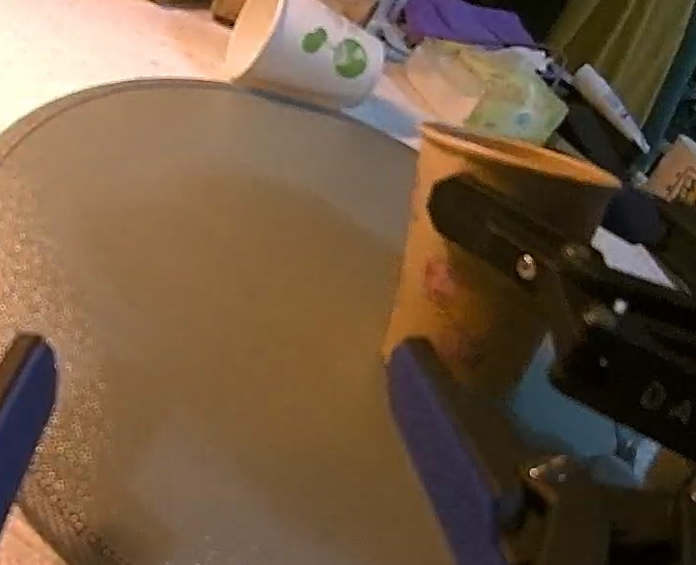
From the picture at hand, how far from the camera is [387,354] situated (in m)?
0.219

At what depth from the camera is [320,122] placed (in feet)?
1.124

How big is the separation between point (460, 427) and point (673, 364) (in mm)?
52

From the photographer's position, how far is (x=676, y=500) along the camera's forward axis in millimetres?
84

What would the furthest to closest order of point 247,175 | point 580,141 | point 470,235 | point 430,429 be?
point 580,141 > point 247,175 > point 470,235 > point 430,429

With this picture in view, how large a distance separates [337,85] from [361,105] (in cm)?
5.5

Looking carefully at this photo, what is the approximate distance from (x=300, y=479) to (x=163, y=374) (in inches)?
2.03

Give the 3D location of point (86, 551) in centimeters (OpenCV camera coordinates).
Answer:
(-5.7, 6.6, 12.0)

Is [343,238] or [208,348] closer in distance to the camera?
[208,348]

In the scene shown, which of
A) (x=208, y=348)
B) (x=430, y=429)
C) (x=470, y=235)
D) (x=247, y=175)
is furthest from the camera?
(x=247, y=175)

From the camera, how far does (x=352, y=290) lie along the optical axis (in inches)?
9.63

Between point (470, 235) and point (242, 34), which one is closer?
point (470, 235)

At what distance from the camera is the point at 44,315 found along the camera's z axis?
159 mm

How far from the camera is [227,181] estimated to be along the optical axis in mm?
255

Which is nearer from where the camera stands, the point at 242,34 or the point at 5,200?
the point at 5,200

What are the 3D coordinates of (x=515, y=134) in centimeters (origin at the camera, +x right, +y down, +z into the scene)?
(14.3, -11.7, 46.8)

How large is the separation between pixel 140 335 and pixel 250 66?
0.651 ft

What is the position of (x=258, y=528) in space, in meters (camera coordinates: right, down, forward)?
(-0.021, 0.067, 0.150)

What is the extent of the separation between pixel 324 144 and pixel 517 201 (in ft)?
0.595

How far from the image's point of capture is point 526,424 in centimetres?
23.3

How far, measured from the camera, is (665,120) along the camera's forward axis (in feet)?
3.661

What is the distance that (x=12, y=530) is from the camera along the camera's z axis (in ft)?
0.377

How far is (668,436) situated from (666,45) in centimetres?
123.5
